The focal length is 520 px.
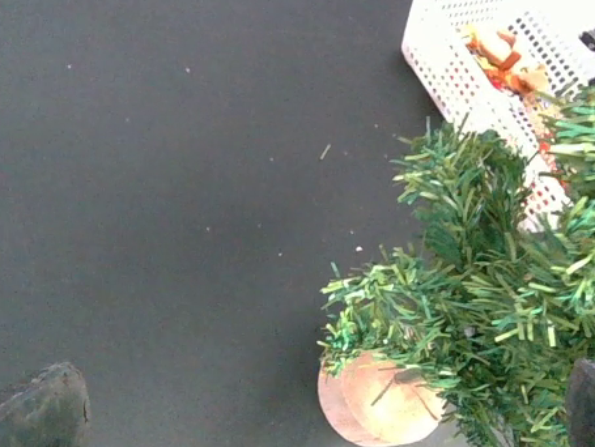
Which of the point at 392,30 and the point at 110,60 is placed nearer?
the point at 110,60

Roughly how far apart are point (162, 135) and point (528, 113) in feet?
1.520

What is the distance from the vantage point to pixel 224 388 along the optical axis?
1.329 feet

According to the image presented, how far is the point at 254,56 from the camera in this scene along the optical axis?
21.66 inches

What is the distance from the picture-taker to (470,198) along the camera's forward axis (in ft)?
0.803

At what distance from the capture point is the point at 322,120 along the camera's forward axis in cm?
54.4

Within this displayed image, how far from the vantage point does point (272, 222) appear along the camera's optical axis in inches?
18.80

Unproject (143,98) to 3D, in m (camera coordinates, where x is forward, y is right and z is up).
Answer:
(0.487, -0.144, 0.117)

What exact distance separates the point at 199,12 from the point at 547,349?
481mm

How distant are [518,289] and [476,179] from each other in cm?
7.8

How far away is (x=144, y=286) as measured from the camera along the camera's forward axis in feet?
1.372

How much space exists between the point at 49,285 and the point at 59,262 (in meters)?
0.020

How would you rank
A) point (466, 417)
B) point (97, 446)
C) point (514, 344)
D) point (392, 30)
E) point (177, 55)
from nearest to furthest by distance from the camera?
point (514, 344)
point (466, 417)
point (97, 446)
point (177, 55)
point (392, 30)

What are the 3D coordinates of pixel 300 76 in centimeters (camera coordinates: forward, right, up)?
(55.9, 0.3, 16.0)

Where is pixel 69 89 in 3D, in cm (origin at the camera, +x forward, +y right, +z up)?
(46.8, -20.3, 12.0)

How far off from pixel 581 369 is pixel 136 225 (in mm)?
394

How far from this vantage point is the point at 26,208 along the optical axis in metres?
0.415

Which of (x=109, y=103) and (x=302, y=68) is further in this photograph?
(x=302, y=68)

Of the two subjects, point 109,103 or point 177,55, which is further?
point 177,55

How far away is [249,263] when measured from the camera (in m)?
0.454

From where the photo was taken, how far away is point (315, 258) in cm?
47.7

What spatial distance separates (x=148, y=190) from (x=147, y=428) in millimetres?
192

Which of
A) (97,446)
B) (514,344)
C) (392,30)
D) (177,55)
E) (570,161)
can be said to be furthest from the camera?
(392,30)
